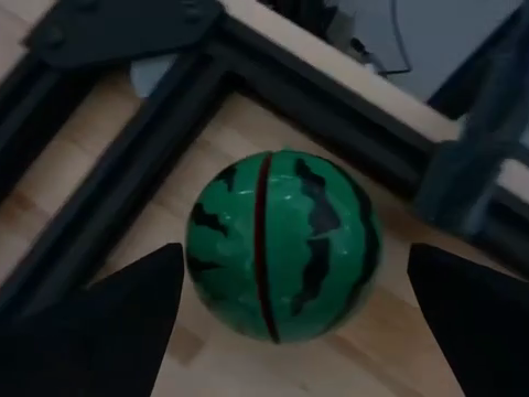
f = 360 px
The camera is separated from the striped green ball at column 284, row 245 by 98 mm.
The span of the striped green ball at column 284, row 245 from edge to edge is 58 mm.
